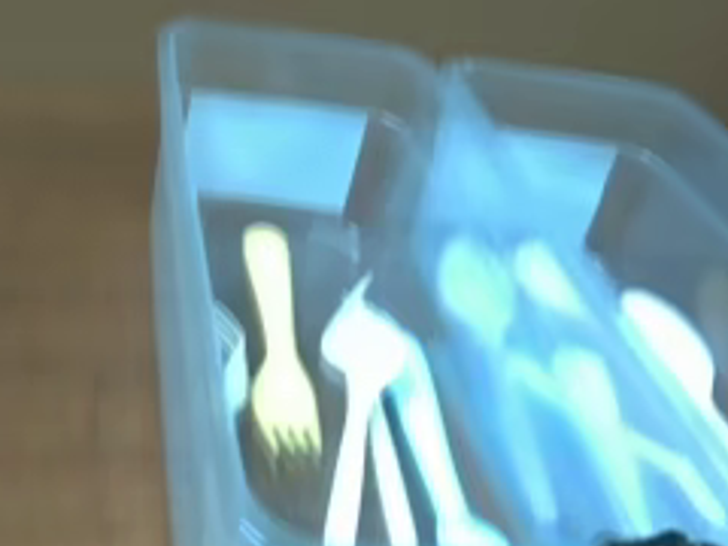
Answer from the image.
point (435, 83) depth value = 0.47 metres
farther one between point (1, 377) and point (371, 292) = point (371, 292)
point (614, 119) camera range = 0.52 metres
point (389, 22) distance from viewpoint = 0.66 metres
estimated depth of point (301, 265) = 0.48 metres
lens-to-point (362, 119) distance = 0.49 metres
